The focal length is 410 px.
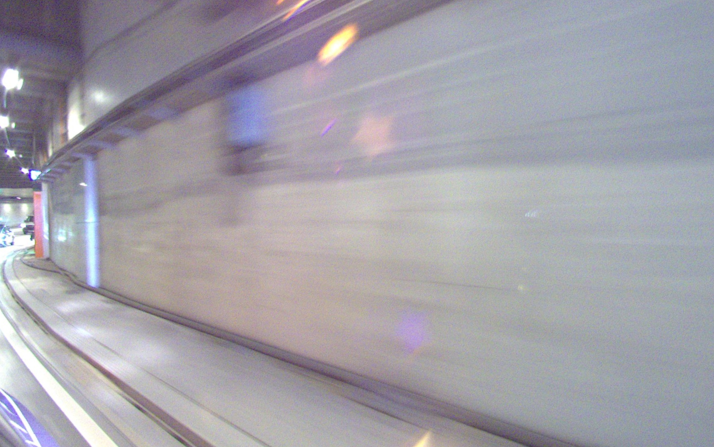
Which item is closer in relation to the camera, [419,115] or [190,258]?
[419,115]

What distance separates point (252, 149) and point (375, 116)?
170 centimetres

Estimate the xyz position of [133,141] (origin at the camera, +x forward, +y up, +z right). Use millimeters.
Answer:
(6795, 1365, -3804)

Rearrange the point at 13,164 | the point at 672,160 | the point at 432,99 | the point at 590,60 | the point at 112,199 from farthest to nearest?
1. the point at 13,164
2. the point at 112,199
3. the point at 432,99
4. the point at 590,60
5. the point at 672,160

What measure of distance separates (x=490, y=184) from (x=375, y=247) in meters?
1.06

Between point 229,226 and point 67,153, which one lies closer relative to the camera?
point 229,226

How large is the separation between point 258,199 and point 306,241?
0.90 m

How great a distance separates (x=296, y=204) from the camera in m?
3.96

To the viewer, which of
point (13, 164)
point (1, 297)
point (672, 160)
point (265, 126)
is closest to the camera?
point (672, 160)

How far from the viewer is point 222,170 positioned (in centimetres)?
483

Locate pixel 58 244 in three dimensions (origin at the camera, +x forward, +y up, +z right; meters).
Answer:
(12.43, -0.62, -9.29)

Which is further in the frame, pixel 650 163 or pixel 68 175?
pixel 68 175

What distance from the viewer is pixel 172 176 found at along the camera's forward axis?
5.70 meters

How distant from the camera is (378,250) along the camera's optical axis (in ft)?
10.8

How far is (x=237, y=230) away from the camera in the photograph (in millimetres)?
4648

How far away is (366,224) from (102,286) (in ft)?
24.8

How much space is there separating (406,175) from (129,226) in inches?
232

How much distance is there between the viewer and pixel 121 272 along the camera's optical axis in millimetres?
7328

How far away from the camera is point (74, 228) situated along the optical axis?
1031cm

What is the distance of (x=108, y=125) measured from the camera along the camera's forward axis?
6.30 m

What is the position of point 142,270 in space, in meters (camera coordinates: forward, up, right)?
(6.63, -0.76, -3.54)

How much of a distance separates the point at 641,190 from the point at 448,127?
46.7 inches

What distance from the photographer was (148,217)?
6371mm
